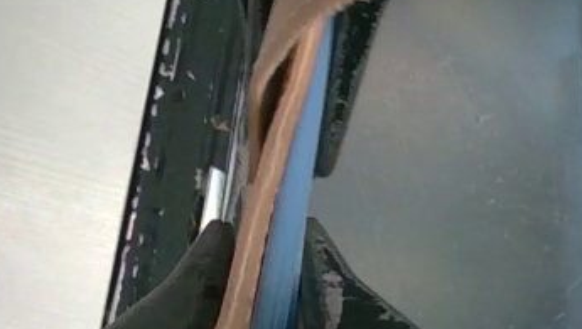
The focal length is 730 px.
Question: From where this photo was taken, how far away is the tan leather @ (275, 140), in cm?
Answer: 10.6 cm.

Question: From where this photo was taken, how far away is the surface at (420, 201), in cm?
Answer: 59.1 cm.

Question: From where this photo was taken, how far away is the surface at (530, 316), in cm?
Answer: 64.0 cm.

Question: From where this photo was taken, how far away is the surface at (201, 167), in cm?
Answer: 47.8 cm.

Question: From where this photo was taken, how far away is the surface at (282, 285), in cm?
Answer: 10.5 cm.

